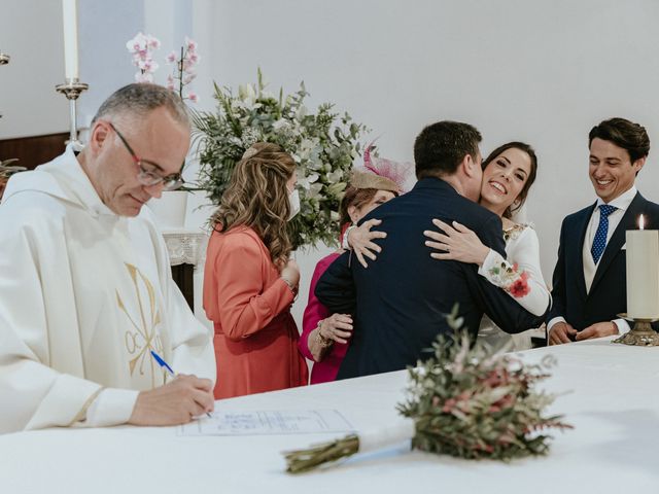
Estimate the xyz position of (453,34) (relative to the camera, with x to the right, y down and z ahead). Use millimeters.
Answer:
(930, -1594, 6188)

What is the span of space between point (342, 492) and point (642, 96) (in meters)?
4.50

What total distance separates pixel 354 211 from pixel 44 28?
596cm

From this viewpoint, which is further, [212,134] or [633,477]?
[212,134]

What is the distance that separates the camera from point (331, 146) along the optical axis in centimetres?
403

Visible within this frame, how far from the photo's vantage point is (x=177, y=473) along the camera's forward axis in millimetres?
1448

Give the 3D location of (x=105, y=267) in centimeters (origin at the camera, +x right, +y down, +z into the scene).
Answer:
(-65, 6, 240)

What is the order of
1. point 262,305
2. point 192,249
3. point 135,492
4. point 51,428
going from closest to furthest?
point 135,492 < point 51,428 < point 262,305 < point 192,249

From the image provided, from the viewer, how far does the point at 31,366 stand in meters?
1.95

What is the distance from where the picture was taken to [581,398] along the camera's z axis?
2.13m

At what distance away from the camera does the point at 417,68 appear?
6473 mm

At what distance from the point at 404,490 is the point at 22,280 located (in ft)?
3.99

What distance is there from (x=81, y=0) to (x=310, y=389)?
7192mm

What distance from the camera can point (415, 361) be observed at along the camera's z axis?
116 inches

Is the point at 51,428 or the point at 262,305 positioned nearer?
the point at 51,428

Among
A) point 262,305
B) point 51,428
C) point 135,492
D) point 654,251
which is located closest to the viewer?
point 135,492

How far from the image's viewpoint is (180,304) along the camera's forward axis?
2.74 meters

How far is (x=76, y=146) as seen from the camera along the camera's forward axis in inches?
101

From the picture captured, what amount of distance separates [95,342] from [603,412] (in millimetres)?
1378

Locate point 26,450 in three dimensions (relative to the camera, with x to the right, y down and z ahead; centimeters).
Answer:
(-58, 39, 158)

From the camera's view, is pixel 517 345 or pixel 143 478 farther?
pixel 517 345

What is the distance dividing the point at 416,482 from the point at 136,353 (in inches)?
49.5

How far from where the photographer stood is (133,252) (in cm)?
257
